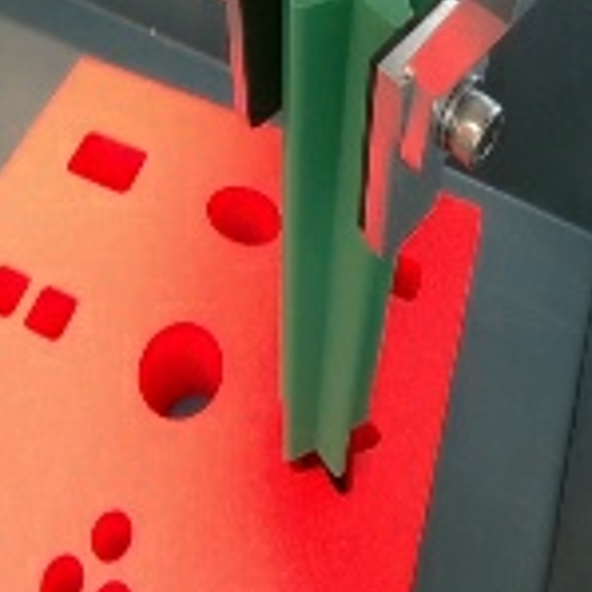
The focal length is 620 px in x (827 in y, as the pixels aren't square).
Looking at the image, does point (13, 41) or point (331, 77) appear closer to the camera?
point (331, 77)

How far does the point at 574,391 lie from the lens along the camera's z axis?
0.32m

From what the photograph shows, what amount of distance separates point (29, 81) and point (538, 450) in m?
0.35

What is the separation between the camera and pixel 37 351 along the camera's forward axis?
26.4 cm

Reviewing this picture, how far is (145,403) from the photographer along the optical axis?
10.05 inches

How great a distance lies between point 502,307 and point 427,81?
9.90 inches

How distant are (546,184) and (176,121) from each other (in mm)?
215

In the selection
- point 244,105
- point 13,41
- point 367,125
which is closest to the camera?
point 367,125

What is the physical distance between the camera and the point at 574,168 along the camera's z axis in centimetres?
35.1

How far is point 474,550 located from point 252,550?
112mm

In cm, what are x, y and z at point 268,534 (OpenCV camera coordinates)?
(-1.0, 6.7, 23.3)

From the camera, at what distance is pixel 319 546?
23.2 cm

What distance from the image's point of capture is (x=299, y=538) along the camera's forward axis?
0.765 feet

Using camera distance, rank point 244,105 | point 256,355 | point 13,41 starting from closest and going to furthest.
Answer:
point 244,105 → point 256,355 → point 13,41

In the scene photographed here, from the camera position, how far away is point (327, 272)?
0.17m

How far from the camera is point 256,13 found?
13.7cm

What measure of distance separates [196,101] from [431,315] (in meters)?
0.15

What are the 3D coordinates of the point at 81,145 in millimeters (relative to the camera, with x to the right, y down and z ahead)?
(-110, -58, 318)

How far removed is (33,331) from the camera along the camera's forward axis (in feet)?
0.90

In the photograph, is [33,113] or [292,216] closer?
[292,216]

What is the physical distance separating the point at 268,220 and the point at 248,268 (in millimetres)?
34

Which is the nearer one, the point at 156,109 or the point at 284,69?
the point at 284,69

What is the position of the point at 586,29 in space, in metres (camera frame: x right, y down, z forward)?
(0.149, -0.103, 0.311)
